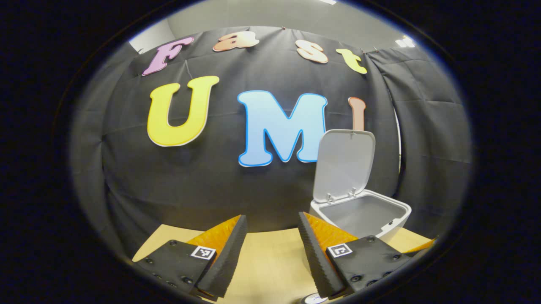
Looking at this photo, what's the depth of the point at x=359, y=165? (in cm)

About 33.4 cm

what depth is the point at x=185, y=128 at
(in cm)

About 43.5 cm

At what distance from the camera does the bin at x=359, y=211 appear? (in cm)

About 32.3 cm

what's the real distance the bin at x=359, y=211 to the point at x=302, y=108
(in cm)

About 48.7 cm

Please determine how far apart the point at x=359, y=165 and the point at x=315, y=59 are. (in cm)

About 64.8 cm

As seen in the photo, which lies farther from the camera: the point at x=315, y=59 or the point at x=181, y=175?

The point at x=315, y=59

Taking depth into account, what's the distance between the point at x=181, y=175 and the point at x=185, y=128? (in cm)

About 21.3 cm

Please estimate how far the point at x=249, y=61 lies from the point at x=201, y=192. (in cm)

About 67.1 cm

